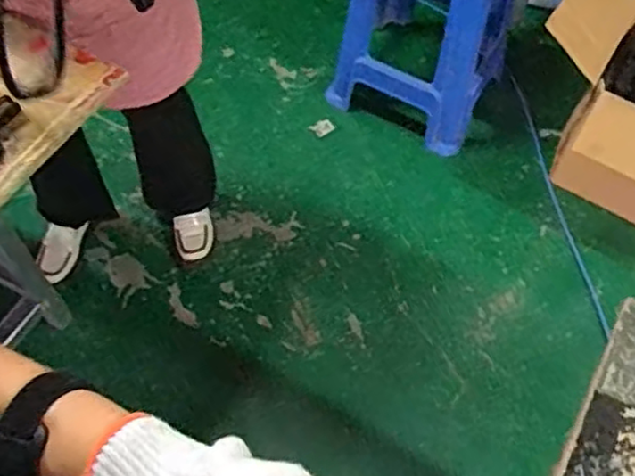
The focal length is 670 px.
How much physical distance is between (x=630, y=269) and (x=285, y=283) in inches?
33.31

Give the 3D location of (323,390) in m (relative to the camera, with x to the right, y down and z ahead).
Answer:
(0.013, 0.342, 1.498)

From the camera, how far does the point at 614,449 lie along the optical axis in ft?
2.191

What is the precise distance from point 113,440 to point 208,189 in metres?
1.354

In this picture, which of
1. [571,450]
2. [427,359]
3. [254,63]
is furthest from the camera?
[254,63]

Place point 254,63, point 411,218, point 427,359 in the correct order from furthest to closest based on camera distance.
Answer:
point 254,63
point 411,218
point 427,359

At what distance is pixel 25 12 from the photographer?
0.950 meters

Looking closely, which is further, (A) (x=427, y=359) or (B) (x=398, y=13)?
(B) (x=398, y=13)

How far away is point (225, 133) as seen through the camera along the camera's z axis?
5.949 ft

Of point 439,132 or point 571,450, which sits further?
point 439,132

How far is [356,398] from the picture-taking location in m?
1.494

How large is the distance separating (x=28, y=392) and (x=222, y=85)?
1.618 meters

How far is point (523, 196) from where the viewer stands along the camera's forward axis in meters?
1.773

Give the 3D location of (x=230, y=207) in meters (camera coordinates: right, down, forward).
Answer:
(-0.215, -0.076, 1.683)

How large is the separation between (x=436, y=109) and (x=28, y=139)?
110.0 centimetres

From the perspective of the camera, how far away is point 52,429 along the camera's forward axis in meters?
0.344

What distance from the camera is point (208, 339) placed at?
5.006 feet

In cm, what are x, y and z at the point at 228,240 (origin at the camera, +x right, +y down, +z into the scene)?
(-21.4, 0.6, 164.2)

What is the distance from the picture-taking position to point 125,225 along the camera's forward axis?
5.410 ft

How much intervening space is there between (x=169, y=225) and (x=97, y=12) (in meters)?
0.733

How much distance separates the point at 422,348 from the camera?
152.7 centimetres

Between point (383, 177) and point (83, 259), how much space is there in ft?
2.522

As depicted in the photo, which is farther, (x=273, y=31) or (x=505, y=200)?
(x=273, y=31)
